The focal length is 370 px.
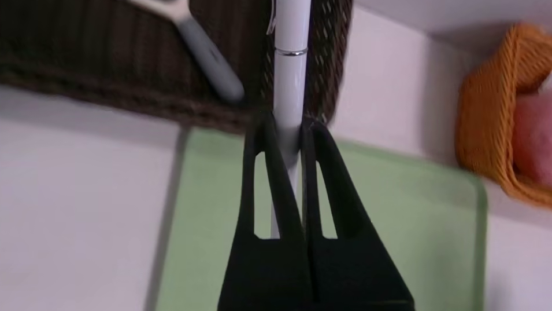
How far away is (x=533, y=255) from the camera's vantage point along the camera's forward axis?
0.524 m

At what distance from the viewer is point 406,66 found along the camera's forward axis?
46.0 cm

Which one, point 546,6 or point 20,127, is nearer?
point 20,127

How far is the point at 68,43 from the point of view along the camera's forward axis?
0.953 feet

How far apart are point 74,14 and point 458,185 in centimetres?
45.9

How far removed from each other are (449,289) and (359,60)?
0.291 metres

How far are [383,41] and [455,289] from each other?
30.9 cm

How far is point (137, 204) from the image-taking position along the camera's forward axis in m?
0.318

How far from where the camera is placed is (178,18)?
0.319 metres

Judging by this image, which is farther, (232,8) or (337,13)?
(232,8)

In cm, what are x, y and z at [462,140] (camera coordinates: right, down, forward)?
(22.7, -1.9, 46.4)

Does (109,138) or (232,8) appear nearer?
(109,138)

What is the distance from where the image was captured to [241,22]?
1.169ft

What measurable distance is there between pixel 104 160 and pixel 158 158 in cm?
4.5

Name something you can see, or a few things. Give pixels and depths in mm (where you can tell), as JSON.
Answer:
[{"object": "slim white pen", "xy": [292, 13]}, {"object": "white-headed peeler", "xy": [179, 24], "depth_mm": 318}]

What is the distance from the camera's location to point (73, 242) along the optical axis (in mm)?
295

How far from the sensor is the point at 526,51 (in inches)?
17.68

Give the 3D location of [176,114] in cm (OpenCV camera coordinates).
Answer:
(-6.5, -2.7, 23.8)
